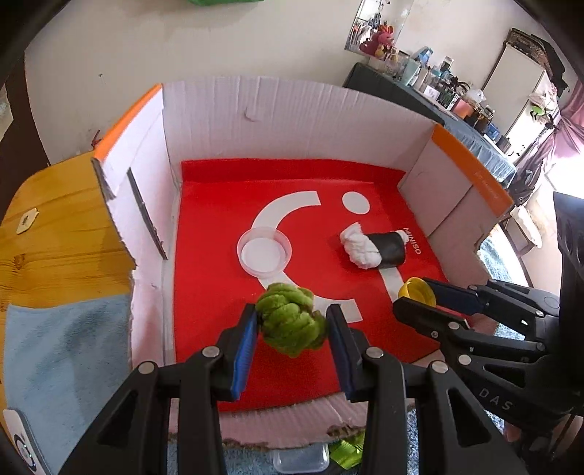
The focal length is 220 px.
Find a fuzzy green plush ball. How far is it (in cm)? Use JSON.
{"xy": [290, 323], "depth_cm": 10.3}
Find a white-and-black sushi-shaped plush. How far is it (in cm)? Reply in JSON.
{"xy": [374, 247], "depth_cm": 18.0}
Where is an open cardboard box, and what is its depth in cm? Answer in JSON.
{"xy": [292, 106], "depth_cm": 16.4}
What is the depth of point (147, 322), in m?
0.11
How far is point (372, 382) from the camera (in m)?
0.07
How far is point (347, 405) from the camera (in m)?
0.11
